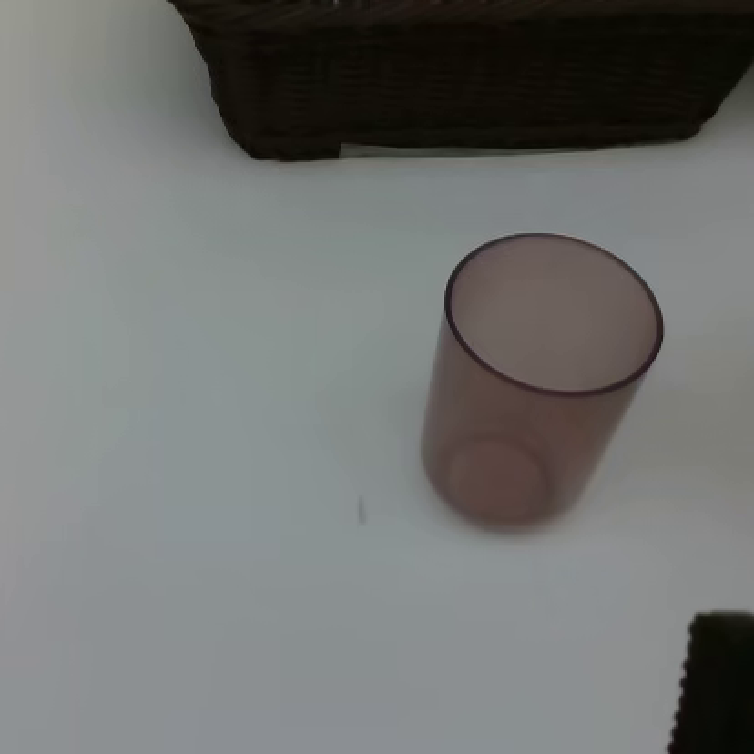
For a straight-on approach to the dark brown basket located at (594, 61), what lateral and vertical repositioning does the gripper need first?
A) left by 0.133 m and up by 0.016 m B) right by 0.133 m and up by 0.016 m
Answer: B
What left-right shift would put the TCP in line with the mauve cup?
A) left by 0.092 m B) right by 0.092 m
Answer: B
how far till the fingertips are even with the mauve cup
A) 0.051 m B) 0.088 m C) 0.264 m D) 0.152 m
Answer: C
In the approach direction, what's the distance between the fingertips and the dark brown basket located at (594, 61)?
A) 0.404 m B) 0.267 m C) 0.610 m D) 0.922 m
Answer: A
